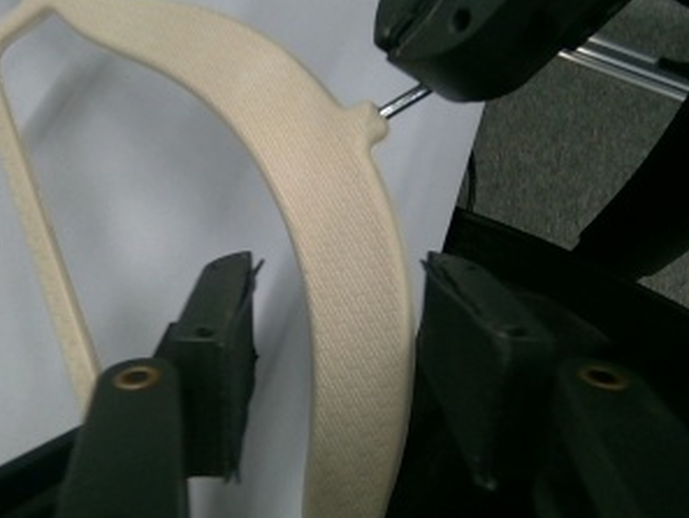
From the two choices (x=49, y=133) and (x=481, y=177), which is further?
(x=481, y=177)

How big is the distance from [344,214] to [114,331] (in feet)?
0.227

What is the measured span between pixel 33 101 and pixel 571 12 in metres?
0.137

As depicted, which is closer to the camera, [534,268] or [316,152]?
[316,152]

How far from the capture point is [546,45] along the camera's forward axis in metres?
0.080

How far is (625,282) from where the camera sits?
32.4 cm

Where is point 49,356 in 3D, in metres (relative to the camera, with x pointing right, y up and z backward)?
(-0.071, -0.024, -0.114)

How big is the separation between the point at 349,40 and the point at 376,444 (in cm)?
12.9

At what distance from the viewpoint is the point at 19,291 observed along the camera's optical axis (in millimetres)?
118

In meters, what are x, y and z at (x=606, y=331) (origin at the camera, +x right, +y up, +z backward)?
(0.148, -0.041, -0.304)

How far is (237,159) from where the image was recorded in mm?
142

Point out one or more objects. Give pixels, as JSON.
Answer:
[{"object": "metal hook stub", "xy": [404, 98]}]

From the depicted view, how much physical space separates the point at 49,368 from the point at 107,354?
0.045 ft

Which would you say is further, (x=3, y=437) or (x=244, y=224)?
(x=244, y=224)

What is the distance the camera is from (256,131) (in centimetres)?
9.1

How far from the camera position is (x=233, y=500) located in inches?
4.35

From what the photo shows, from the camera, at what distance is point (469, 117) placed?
16.2 cm

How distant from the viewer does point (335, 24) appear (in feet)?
0.547
